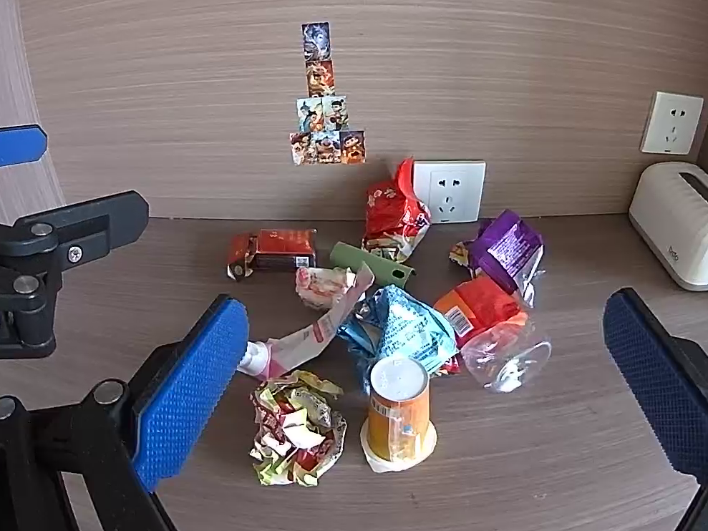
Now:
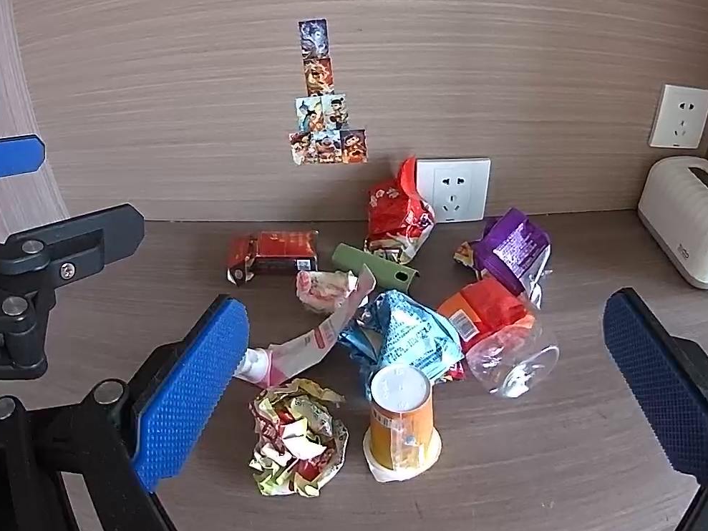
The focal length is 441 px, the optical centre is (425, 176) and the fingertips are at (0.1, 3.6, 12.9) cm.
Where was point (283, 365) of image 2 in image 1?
[282, 358]
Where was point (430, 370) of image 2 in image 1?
[427, 363]
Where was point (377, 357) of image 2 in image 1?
[375, 350]
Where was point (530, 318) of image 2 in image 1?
[523, 316]
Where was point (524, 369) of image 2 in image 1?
[517, 364]
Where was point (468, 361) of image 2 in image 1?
[463, 355]
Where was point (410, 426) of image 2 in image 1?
[408, 415]
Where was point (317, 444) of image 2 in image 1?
[316, 433]
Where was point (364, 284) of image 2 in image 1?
[362, 280]
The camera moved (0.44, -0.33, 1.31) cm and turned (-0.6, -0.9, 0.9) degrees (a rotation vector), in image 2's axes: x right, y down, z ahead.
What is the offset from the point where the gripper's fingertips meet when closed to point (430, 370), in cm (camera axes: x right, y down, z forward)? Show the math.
In image 1: (427, 363)
Lens distortion: too large to triangulate
Estimated depth ≈ 31.1 cm
Right of the camera ≈ 0.4 cm
Down from the camera ≈ 14.7 cm
Offset = (right, down, depth) - fingertips = (0.4, 14.7, 31.1) - (0.1, 3.6, 12.9) = (0.3, 11.1, 18.2) cm
Between the fingers? no
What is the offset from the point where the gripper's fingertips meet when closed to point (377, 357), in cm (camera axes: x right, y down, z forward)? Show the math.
In image 1: (375, 350)
Lens distortion: small
With the camera's turn undone = (375, 350) rotated by (0.6, 0.9, -0.9) degrees = (385, 345)
Shift in y = 345 - 357 = -12 px
Pixels from centre = 345 - 176 = 169 px
Depth = (focal length * move down - pixels from centre * move ahead) / shift = (441 * (-0.33) - 169 * 1.31) / (-12) = (-145.53 - 221.39) / (-12) = -366.92 / (-12) = 30.6 cm
Right of the camera ≈ -3.5 cm
Down from the camera ≈ 13.4 cm
Offset = (right, down, depth) - fingertips = (-3.5, 13.4, 30.6) - (0.1, 3.6, 12.9) = (-3.6, 9.8, 17.7) cm
Between the fingers? no
